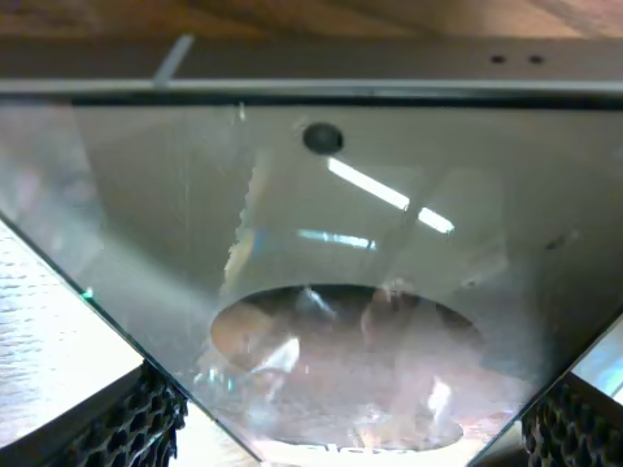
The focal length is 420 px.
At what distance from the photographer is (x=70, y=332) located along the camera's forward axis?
5.16 inches

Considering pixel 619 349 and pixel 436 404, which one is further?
pixel 619 349

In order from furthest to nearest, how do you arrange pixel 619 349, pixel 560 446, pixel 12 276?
pixel 619 349, pixel 12 276, pixel 560 446

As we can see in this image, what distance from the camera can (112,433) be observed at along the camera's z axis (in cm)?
7.8

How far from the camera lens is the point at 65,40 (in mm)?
84

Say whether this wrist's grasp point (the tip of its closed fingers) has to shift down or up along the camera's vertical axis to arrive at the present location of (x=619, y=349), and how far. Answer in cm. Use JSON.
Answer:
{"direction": "down", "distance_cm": 7.6}

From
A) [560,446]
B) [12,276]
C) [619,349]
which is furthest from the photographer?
[619,349]

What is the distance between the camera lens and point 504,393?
8.4 cm

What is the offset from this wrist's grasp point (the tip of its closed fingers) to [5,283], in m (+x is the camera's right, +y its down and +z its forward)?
(-0.085, -0.021, 0.018)

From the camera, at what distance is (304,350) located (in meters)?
0.086

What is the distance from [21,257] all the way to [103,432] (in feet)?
0.187

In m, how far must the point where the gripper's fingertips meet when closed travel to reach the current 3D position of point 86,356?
0.091

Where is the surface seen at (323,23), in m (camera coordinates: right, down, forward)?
(0.003, -0.048, 0.096)

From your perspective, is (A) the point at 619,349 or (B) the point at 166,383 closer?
(B) the point at 166,383

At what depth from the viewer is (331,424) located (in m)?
0.093

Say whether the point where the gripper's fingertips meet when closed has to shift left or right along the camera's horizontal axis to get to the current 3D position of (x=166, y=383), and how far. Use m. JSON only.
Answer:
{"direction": "left", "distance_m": 0.041}

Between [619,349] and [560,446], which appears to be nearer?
[560,446]

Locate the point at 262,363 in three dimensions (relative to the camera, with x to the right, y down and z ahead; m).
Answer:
(-0.010, 0.027, 0.089)

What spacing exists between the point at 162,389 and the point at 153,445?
0.037ft

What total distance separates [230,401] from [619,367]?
0.481m

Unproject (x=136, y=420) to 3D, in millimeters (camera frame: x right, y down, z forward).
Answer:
(-34, 36, 85)

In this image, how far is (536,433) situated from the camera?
0.088 m

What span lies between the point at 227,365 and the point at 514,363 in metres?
0.058

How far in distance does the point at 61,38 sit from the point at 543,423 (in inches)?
4.88

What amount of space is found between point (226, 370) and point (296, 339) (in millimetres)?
17

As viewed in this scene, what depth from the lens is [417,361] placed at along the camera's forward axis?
0.273 feet

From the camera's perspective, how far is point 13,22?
8.0 centimetres
